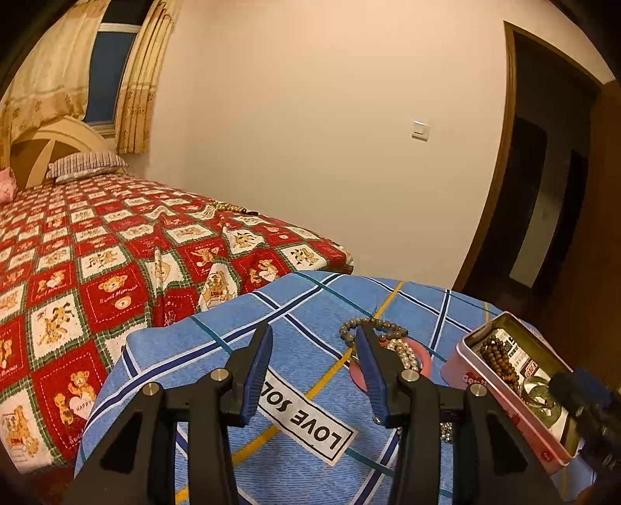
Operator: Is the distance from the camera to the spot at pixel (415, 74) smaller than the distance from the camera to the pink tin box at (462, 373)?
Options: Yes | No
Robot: No
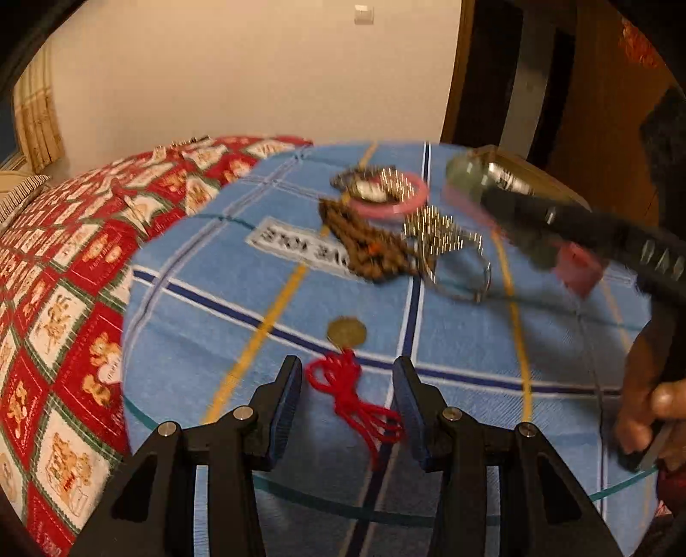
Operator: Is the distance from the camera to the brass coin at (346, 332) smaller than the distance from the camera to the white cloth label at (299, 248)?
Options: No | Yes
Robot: Yes
